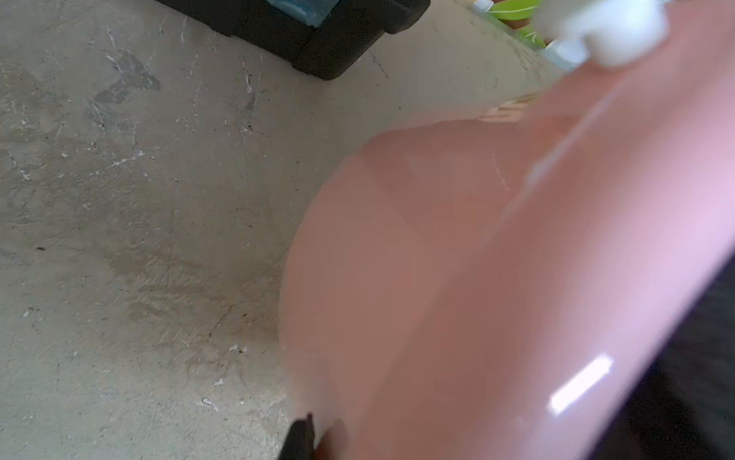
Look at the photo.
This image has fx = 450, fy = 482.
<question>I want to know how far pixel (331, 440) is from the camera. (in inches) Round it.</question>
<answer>3in.</answer>
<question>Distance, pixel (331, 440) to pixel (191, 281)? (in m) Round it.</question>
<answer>roughly 0.23m</answer>
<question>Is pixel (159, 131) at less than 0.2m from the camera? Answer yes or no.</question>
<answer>no</answer>
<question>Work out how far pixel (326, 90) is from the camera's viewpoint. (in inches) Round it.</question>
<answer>About 15in from the camera.</answer>
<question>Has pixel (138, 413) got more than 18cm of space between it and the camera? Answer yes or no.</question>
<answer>yes</answer>
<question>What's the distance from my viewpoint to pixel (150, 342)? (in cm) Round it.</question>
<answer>Somewhere near 27cm.</answer>
